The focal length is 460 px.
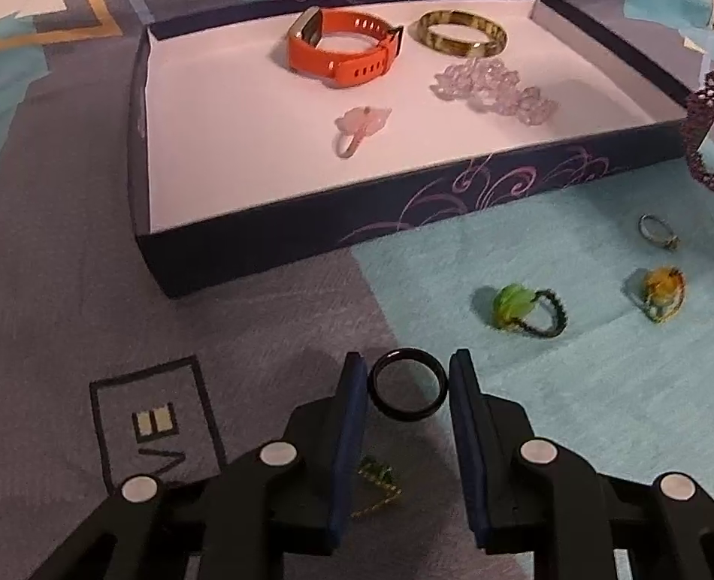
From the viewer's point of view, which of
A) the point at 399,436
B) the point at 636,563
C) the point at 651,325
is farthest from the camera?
the point at 651,325

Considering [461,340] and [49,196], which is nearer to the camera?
[461,340]

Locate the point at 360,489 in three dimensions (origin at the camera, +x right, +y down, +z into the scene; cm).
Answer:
(0.0, 5.5, 12.0)

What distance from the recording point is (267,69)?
0.24m

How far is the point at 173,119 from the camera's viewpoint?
8.30 inches

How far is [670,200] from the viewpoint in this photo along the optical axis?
0.19m

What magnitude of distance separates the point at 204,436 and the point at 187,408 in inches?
0.42

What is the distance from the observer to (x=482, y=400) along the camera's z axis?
0.10m

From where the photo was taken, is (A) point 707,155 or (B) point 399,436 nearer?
(B) point 399,436

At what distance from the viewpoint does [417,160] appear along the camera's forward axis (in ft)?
0.65

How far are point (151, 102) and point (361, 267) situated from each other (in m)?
0.16

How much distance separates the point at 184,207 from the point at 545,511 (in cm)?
16.4

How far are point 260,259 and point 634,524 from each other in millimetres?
134

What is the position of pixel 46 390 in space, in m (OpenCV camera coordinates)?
(-0.107, 0.036, 0.130)

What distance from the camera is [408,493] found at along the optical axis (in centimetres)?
12.0

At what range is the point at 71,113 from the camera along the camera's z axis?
0.718 ft

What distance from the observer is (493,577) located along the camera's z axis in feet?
0.34
